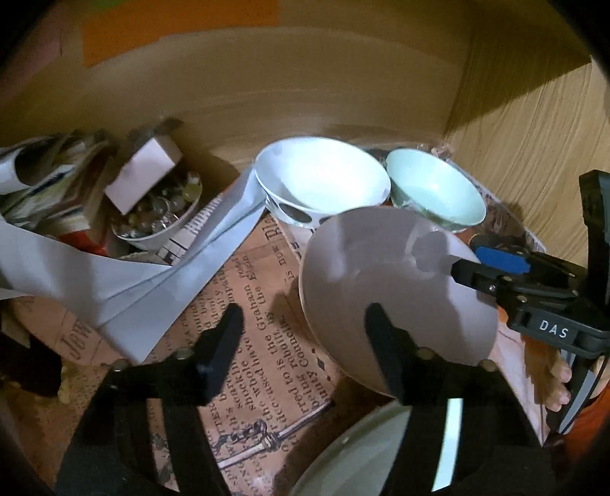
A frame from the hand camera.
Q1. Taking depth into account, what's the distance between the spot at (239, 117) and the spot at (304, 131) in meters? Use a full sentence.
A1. The segment joining the spot at (239, 117) and the spot at (304, 131) has a length of 0.085 m.

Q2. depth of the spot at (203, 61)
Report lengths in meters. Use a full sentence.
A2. From where the picture was taken, the spot at (203, 61) is about 0.163 m away.

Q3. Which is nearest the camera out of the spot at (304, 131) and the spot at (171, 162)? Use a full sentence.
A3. In this photo, of the spot at (304, 131) and the spot at (171, 162), the one closer to the camera is the spot at (171, 162).

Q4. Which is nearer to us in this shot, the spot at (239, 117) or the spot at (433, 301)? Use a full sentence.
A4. In the comparison between the spot at (239, 117) and the spot at (433, 301), the closer to the camera is the spot at (433, 301).

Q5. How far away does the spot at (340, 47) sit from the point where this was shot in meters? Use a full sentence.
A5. From the viewpoint of this photo, the spot at (340, 47) is 0.196 m away.

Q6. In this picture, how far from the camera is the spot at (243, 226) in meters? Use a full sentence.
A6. The distance between the lens and the spot at (243, 226) is 0.229 m.

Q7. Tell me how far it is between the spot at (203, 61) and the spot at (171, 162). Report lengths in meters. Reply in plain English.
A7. Straight-line distance, the spot at (203, 61) to the spot at (171, 162): 0.114 m.

